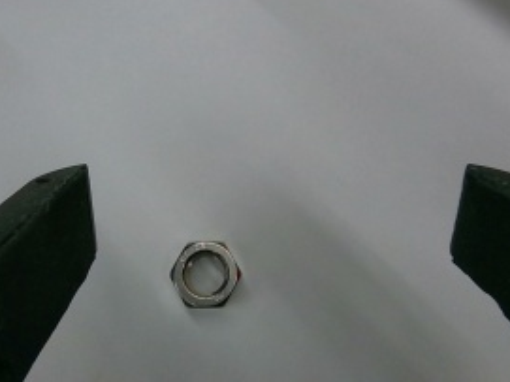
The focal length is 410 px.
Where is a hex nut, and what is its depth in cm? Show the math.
Position in the image: (196, 302)
Opposite edges: (170, 274), (239, 274)
Apparent size = 239 - 170 = 69 px
Physical size ≈ 2.3 cm
Depth = focal length × physical size / apparent size = 410 × 2.3 / 69 = 13.7 cm
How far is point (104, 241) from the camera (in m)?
0.147
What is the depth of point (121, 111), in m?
0.163
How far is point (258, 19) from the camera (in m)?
0.175
